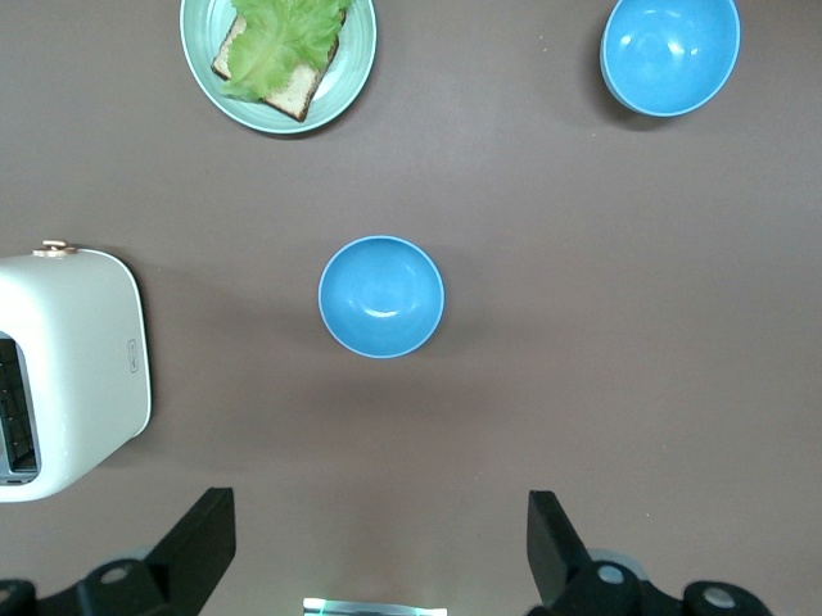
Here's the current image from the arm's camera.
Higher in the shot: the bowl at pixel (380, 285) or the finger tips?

the bowl at pixel (380, 285)

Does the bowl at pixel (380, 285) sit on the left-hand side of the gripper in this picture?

yes

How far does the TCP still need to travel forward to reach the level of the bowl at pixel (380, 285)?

around 41.7 cm

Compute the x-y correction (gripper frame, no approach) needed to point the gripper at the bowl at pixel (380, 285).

left 3.0 cm; up 5.8 cm

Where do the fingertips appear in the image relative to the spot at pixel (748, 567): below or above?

above

